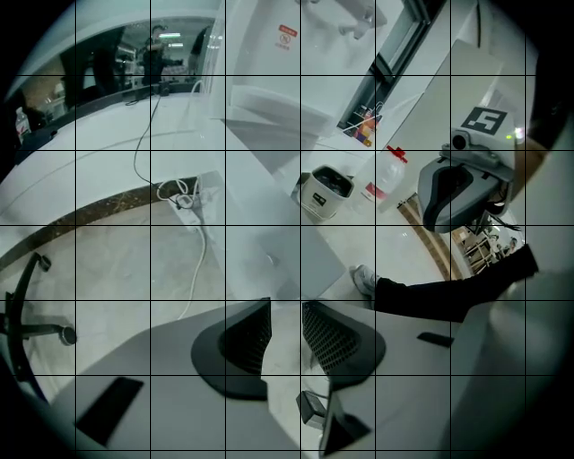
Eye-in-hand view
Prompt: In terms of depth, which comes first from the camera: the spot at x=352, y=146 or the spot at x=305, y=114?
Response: The spot at x=305, y=114

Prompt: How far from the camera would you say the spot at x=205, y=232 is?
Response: 46.2 cm

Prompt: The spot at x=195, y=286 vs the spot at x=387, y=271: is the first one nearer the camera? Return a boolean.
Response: True

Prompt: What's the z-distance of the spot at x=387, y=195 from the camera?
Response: 76.6 cm

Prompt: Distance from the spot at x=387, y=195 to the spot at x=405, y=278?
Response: 60.7 cm

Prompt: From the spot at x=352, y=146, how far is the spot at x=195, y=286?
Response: 116.4 cm

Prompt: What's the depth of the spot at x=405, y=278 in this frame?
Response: 74.9 cm

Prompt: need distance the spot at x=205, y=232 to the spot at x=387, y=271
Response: 99.2 cm

